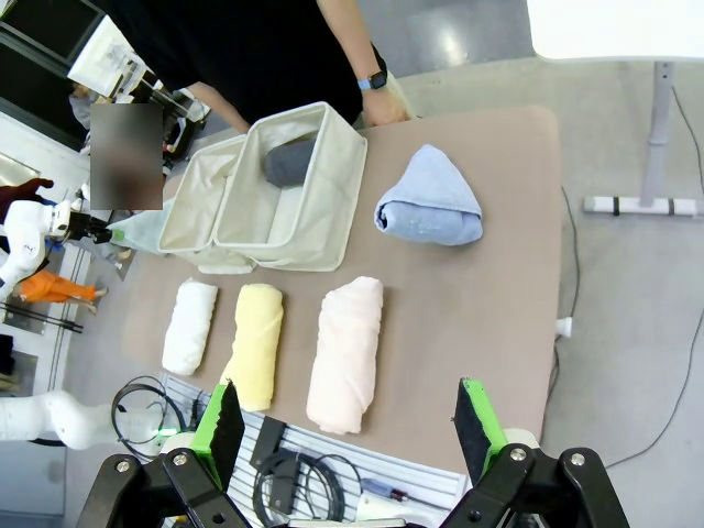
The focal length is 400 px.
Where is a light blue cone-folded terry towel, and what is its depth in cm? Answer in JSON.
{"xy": [431, 206], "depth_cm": 50.9}
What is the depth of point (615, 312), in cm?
118.4
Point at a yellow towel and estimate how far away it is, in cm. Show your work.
Position in the image: (250, 369)
Endpoints: (244, 409), (259, 283)
Apparent span = √((259 − 244)² + (409 − 283)²) = 127 px
Real span ≈ 23.2 cm
Distance = focal length × real span / apparent span = 400 × 23.2 / 127 = 73.1 cm
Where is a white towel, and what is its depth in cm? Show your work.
Position in the image: (343, 378)
Endpoints: (335, 432), (357, 278)
Apparent span = √((357 − 335)² + (432 − 278)²) = 156 px
Real span ≈ 23.5 cm
Distance = focal length × real span / apparent span = 400 × 23.5 / 156 = 60.3 cm
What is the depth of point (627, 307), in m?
1.162
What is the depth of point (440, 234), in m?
0.529
